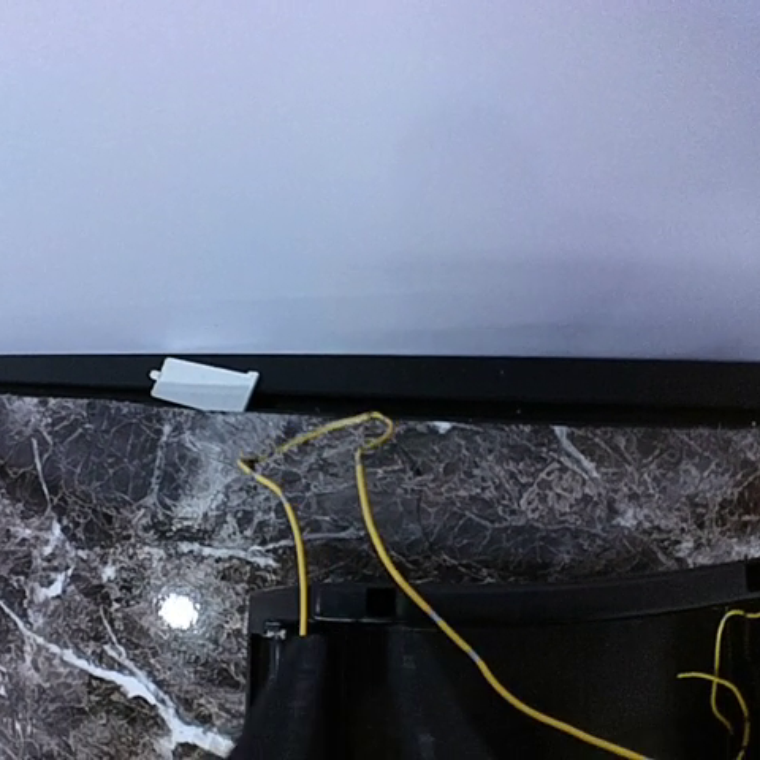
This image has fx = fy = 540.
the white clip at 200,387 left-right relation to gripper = left
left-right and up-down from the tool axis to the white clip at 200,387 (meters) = 0.08 left; 0.03 down
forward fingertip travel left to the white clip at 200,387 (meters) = 0.18
